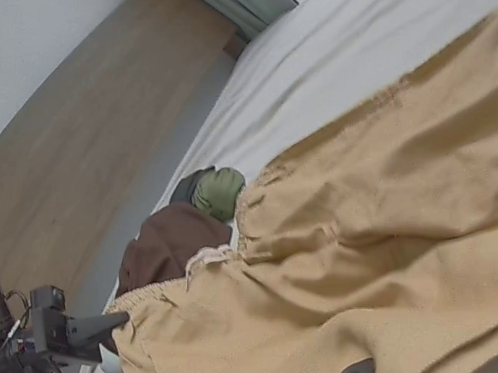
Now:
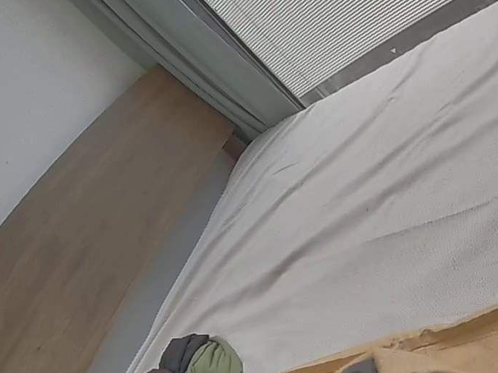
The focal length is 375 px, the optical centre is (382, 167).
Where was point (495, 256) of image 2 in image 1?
[462, 20]
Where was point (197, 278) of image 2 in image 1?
[204, 144]
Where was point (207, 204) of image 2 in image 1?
[212, 94]
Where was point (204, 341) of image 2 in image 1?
[210, 170]
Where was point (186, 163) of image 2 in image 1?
[191, 57]
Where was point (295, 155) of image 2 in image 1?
[294, 31]
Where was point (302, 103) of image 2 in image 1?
[300, 1]
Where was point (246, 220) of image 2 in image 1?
[250, 88]
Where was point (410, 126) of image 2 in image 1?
out of view
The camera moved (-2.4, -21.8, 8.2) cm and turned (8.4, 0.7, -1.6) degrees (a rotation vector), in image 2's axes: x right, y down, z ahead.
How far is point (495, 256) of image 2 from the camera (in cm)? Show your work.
In image 1: (462, 20)
Lens distortion: too large to triangulate
Depth ≈ 40.6 cm
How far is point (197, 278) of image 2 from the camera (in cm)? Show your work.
In image 1: (204, 144)
Lens distortion: too large to triangulate
Depth ≈ 87.9 cm
